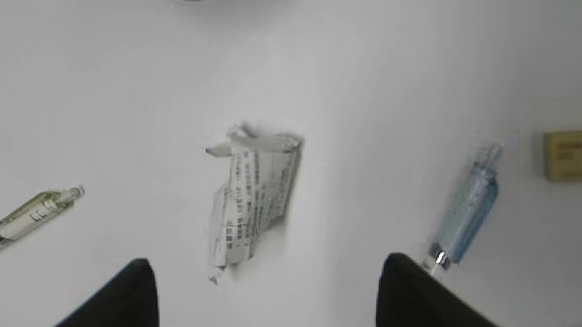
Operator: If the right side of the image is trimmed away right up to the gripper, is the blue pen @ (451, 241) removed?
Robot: Yes.
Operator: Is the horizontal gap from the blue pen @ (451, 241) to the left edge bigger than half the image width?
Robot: Yes.
